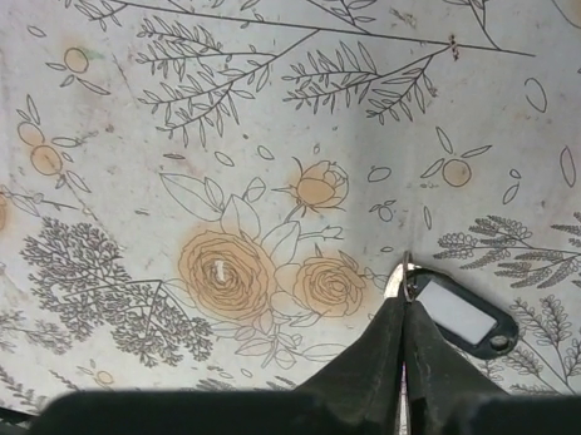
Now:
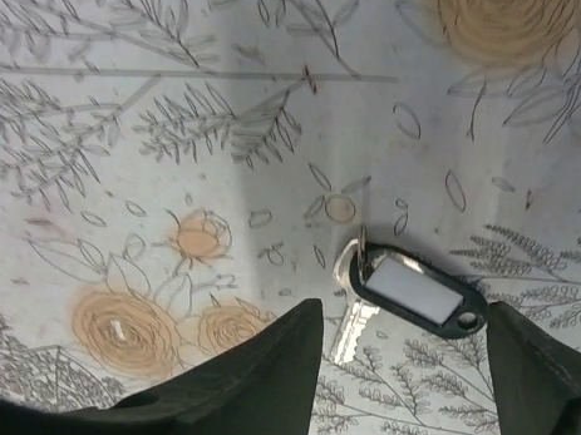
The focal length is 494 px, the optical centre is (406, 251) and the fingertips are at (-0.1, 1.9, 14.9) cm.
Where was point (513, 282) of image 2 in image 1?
out of view
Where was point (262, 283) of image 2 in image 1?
[367, 238]
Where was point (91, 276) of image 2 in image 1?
[208, 214]
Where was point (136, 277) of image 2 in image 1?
[249, 220]
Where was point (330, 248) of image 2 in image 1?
[439, 211]
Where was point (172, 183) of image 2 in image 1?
[305, 132]
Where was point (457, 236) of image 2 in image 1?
[561, 211]
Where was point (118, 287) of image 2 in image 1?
[230, 228]
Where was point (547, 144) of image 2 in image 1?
out of view
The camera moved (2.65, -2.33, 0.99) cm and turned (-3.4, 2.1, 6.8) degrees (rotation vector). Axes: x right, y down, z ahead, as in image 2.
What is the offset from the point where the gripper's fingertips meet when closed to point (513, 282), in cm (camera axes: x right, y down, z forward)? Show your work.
Match in image 1: out of view, so can't triangulate
Depth ~ 15.7 cm
Right of the camera = (x - centre x) * depth / focal length = (513 - 406) * 15.7 / 494 = 3.4 cm
Down from the camera = (y - centre y) * depth / focal length = (282 - 251) * 15.7 / 494 = 1.0 cm
From the fingertips = (right, down, depth) - fingertips = (3.4, 1.0, 15.7) - (-0.1, 1.9, 14.9) = (3.5, -0.9, 0.8) cm
If I closed now, would that point be between the fingertips? maybe
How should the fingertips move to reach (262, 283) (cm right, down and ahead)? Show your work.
Match in image 1: (367, 238)
Lens distortion: small
Corrected for the turn = (367, 238) rotated by (3.4, -2.1, -6.8) degrees = (346, 214)
Shift in x = 346 - 262 = 84 px
Pixels from centre = 346 - 406 = -60 px
Depth = (focal length * move right - pixels from centre * move ahead) / shift = (494 * 2.65 - (-60) * 0.99) / 84 = (1309.1 - (-59.4)) / 84 = 1368.5 / 84 = 16.3 cm
Right of the camera = (x - centre x) * depth / focal length = (262 - 406) * 16.3 / 494 = -4.8 cm
Down from the camera = (y - centre y) * depth / focal length = (283 - 251) * 16.3 / 494 = 1.1 cm
From the fingertips = (right, down, depth) - fingertips = (-4.8, 1.1, 16.3) - (-0.1, 1.9, 14.9) = (-4.7, -0.8, 1.4) cm
If I closed now, would that point be between the fingertips? maybe
